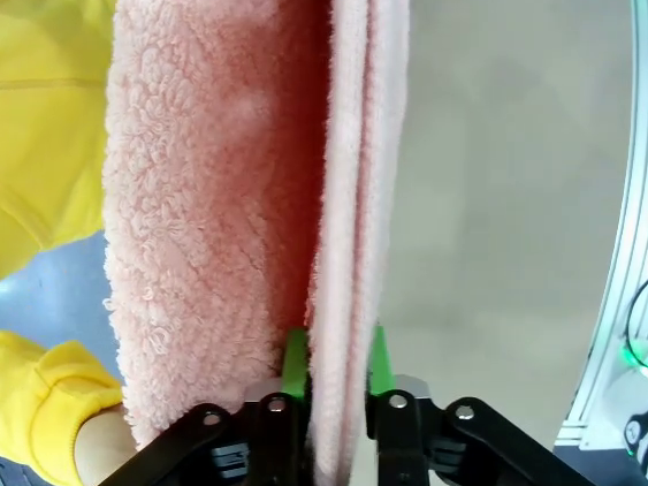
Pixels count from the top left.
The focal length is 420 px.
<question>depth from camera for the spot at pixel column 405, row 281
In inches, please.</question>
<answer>19</answer>
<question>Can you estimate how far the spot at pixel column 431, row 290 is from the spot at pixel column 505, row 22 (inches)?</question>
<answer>13</answer>
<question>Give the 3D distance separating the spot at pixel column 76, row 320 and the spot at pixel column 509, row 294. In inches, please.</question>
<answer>75</answer>
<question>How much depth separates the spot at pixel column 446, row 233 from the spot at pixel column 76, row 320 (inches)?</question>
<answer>49</answer>
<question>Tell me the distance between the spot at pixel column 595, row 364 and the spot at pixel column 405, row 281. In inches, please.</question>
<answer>17</answer>
